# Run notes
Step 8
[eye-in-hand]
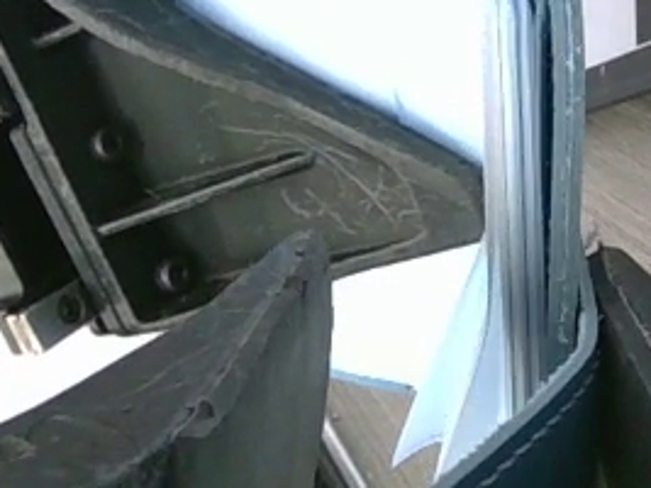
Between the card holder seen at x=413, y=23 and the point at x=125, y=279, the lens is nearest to the card holder seen at x=413, y=23.
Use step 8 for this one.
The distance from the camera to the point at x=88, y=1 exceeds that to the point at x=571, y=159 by 6.4 centimeters.
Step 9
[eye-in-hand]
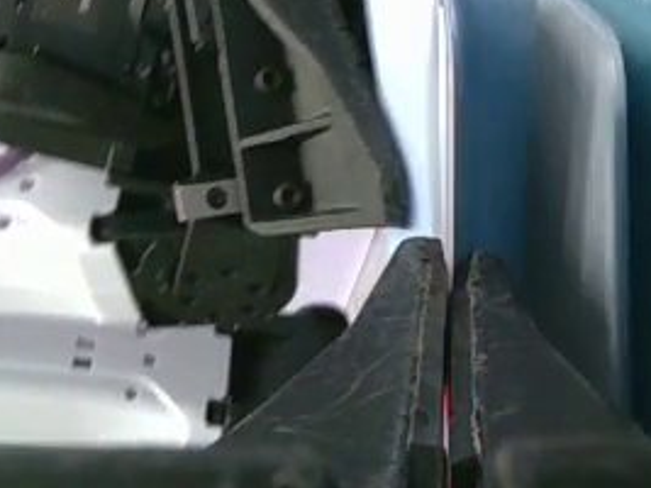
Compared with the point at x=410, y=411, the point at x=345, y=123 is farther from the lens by 13.3 centimeters.
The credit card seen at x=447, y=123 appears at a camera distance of 13.5 centimeters.
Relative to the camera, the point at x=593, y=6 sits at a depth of 12.0 centimeters.
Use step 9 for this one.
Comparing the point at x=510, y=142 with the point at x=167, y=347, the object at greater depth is the point at x=167, y=347.
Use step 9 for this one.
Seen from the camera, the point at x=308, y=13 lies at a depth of 23.9 centimeters.
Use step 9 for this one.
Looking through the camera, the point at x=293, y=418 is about 8.5 centimeters away.
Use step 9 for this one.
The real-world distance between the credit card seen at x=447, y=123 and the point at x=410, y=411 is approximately 5.8 centimeters.
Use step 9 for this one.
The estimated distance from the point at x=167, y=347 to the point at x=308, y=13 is 30.2 centimeters.
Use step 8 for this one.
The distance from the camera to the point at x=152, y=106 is 21.2 centimeters.
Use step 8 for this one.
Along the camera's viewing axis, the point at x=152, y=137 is 21.6 centimeters out.
